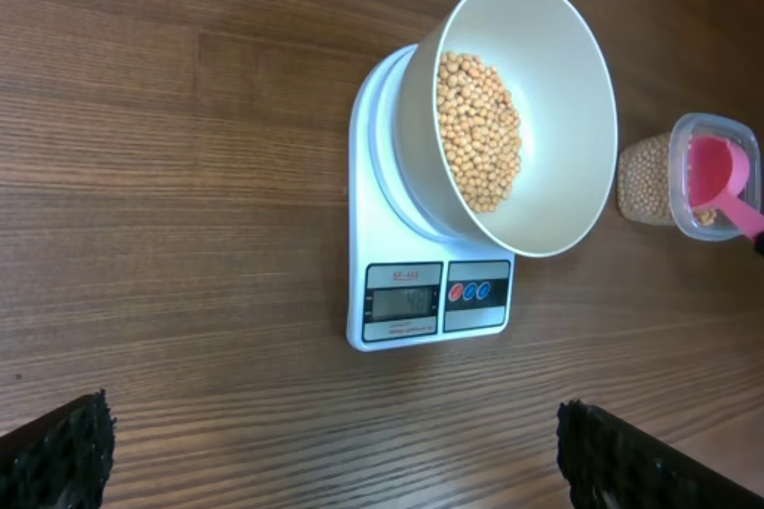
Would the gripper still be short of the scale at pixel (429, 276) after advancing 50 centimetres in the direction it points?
no
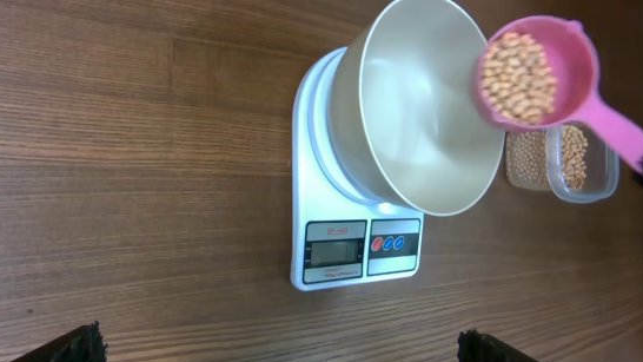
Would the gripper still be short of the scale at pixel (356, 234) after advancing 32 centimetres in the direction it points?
no
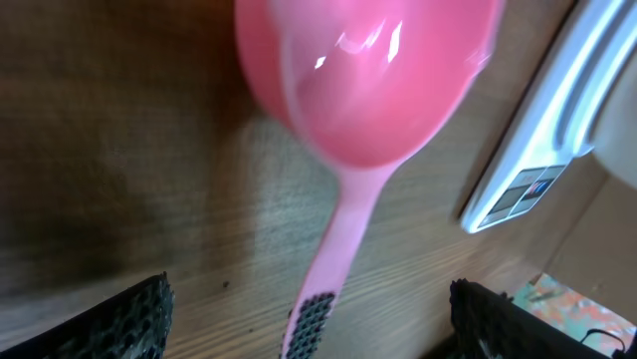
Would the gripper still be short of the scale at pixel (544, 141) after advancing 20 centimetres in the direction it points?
no
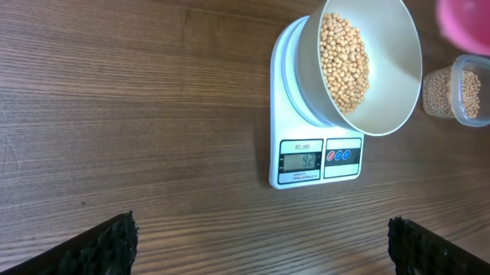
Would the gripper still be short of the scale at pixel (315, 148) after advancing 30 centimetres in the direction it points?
no
